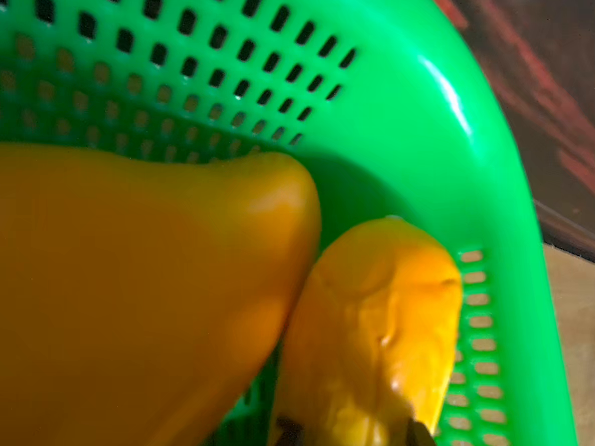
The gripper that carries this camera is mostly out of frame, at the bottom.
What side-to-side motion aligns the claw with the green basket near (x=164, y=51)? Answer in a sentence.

The side-to-side move that centers the gripper on the green basket near (x=164, y=51) is 1.8 in to the left.

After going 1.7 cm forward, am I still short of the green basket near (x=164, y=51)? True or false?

true

